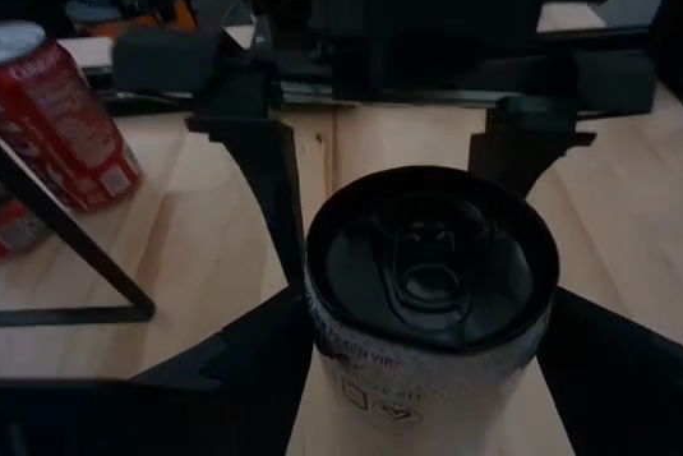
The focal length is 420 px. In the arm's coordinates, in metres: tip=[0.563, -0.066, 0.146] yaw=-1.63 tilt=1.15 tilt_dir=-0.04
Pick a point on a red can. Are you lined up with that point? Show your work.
Red can: at (41, 106)
Spot straight below the gripper: (424, 302)
Offset right in the image ~ -0.231 m
Offset up in the image ~ 0.176 m
Image right, in the arm's axes = (cos(yaw), sin(yaw)) = (cos(-1.63), sin(-1.63)) = (-0.059, -0.998)
Image up, in the arm's axes = (-sin(yaw), cos(yaw)) = (0.998, -0.059)
Move = offset right * image right + offset up * image up = -0.231 * (-0.059, -0.998) + 0.176 * (0.998, -0.059) = (0.189, 0.220) m
New position = tip + move = (0.563, -0.066) + (0.189, 0.220) = (0.752, 0.154) m
Distance to move = sqrt(0.189**2 + 0.220**2) = 0.290 m
Lined up (within 0.02 m)? 0.290 >= 0.02, so no
